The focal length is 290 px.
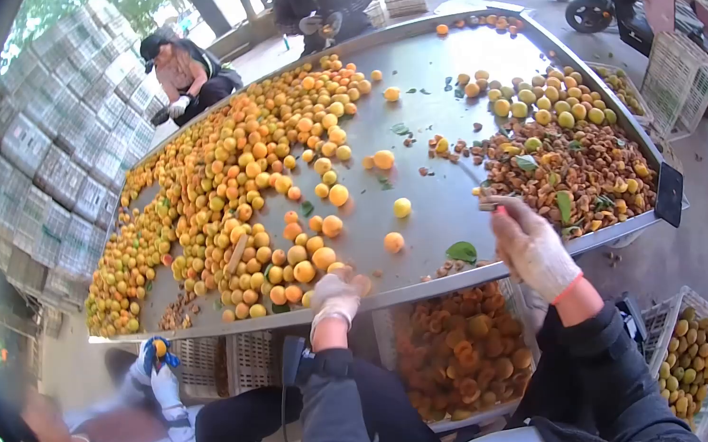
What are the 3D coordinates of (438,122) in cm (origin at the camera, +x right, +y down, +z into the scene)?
(22.1, -26.8, 72.7)

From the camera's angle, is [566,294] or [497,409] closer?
[566,294]

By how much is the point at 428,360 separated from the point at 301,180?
59.1 cm

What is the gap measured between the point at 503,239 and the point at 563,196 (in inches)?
10.84

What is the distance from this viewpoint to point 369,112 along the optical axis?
33.62 inches

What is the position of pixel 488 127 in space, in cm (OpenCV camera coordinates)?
(34.2, -24.8, 67.1)

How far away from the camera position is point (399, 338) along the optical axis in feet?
2.326

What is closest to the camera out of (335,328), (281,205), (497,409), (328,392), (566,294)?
(566,294)

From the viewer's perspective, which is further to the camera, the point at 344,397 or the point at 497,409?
the point at 497,409

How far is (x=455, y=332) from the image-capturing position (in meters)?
0.646

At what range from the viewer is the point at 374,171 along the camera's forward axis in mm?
725

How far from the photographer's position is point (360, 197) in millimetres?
706

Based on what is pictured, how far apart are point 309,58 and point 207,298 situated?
1014 mm

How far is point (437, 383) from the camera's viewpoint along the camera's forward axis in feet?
1.962

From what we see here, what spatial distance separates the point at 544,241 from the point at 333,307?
303 mm

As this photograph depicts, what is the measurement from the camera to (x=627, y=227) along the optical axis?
40.5cm

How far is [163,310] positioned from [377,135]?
86.0cm

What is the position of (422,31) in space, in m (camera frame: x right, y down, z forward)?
(0.277, -0.846, 1.064)

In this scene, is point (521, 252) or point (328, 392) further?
point (328, 392)

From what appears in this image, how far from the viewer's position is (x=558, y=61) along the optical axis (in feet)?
2.291

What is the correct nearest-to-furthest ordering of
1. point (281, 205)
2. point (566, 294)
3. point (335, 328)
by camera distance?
point (566, 294) < point (335, 328) < point (281, 205)

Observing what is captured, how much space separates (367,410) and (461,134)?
0.647 m

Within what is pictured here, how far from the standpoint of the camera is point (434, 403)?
58.0 cm
